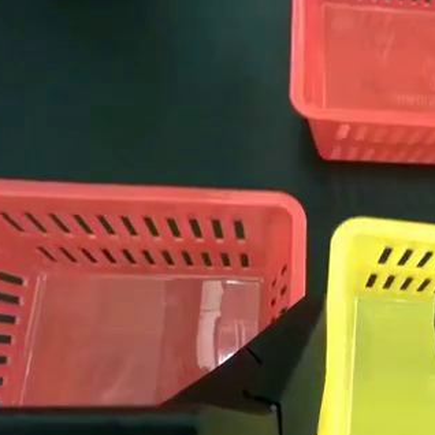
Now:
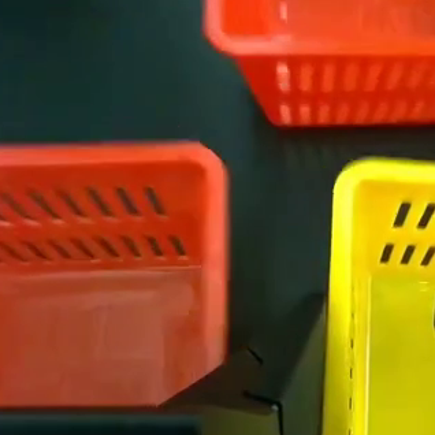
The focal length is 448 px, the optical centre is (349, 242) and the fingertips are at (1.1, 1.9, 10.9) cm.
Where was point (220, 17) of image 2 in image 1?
[301, 90]
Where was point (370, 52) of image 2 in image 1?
[416, 124]
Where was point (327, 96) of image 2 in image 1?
[375, 144]
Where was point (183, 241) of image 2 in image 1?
[251, 258]
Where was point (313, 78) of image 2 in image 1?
[367, 134]
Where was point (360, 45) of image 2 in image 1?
[409, 119]
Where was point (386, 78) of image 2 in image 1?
[425, 138]
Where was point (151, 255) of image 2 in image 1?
[223, 266]
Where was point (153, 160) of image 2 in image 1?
[247, 203]
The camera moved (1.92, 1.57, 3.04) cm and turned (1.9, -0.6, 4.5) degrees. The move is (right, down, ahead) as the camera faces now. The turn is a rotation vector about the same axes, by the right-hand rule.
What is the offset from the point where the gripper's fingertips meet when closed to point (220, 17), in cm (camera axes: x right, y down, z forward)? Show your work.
Same point in image 1: (301, 90)
Lens distortion: small
Without the rotation = (301, 90) rotated by (-1.9, 0.6, -4.5) degrees = (295, 111)
Shift in y = 111 - 17 = 94 px
Pixels from centre = 111 - 242 = -131 px
Depth = (focal length × move down - pixels from centre × move ahead) / shift = (448 × 1.57 - (-131) × 3.04) / 94 = (703.36 - (-398.24)) / 94 = 1101.6 / 94 = 11.7 cm
Right of the camera = (x - centre x) × depth / focal length = (220 - 349) × 11.7 / 448 = -3.4 cm
Down from the camera = (y - centre y) × depth / focal length = (17 - 242) × 11.7 / 448 = -5.9 cm
Offset = (right, down, depth) - fingertips = (-3.4, -5.9, 11.7) - (1.1, 1.9, 10.9) = (-4.5, -7.8, 0.8) cm
Would closing now pinch that exact spot? no
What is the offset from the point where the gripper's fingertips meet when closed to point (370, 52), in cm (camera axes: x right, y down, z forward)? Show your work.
Same point in image 1: (416, 124)
Lens distortion: small
Without the rotation = (416, 124) rotated by (-1.9, 0.6, -4.5) degrees = (411, 135)
Shift in y = 135 - 52 = 83 px
Pixels from centre = 135 - 242 = -107 px
Depth = (focal length × move down - pixels from centre × move ahead) / shift = (448 × 1.57 - (-107) × 3.04) / 83 = (703.36 - (-325.28)) / 83 = 1028.64 / 83 = 12.4 cm
Right of the camera = (x - centre x) × depth / focal length = (370 - 349) × 12.4 / 448 = 0.6 cm
Down from the camera = (y - centre y) × depth / focal length = (52 - 242) × 12.4 / 448 = -5.3 cm
Offset = (right, down, depth) - fingertips = (0.6, -5.3, 12.4) - (1.1, 1.9, 10.9) = (-0.5, -7.2, 1.5) cm
Would closing now pinch that exact spot? no
